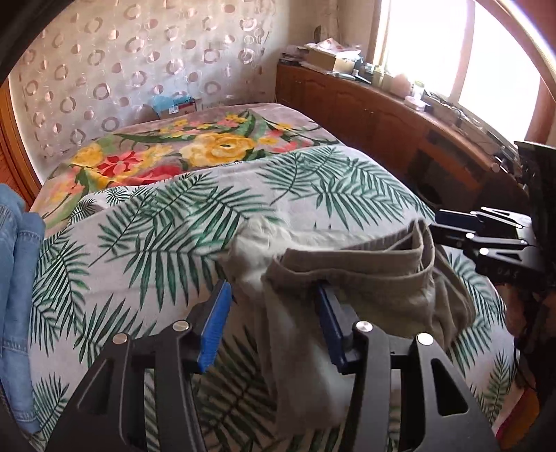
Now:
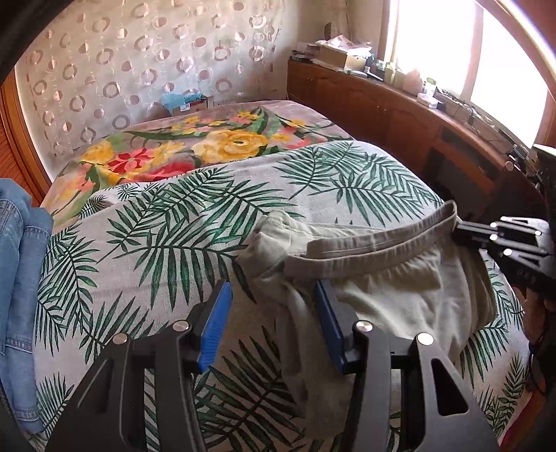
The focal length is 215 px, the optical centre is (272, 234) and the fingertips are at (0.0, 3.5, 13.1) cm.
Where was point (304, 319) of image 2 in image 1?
[284, 318]
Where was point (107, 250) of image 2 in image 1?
[98, 254]
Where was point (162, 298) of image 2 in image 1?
[150, 299]
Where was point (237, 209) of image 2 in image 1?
[221, 214]
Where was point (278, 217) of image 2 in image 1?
[257, 222]
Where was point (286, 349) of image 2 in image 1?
[264, 346]
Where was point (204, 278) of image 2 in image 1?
[189, 281]
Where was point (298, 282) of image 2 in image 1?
[279, 284]
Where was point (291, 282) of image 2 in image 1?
[271, 283]
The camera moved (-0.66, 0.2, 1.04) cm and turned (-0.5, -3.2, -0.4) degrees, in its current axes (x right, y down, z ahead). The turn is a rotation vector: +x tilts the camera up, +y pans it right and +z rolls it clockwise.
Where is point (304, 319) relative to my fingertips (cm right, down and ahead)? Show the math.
In image 1: (284, 318)
Lens distortion: too large to triangulate
Depth ≈ 11.2 cm
Right of the camera ≈ 1.7 cm
Down from the camera ≈ 4.7 cm
Offset = (right, down, depth) − fingertips = (1.7, 4.7, 11.2) − (0.0, 3.5, 13.1) = (1.7, 1.2, -1.9) cm
Would closing now pinch that exact spot? yes
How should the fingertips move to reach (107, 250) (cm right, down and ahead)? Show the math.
In image 1: (98, 254)
Lens distortion: too large to triangulate
Depth ≈ 16.6 cm
Right of the camera ≈ -16.4 cm
Down from the camera ≈ 1.6 cm
Offset = (right, down, depth) − fingertips = (-16.4, 1.6, 16.6) − (0.0, 3.5, 13.1) = (-16.4, -1.9, 3.5) cm
Would closing now pinch that exact spot? no
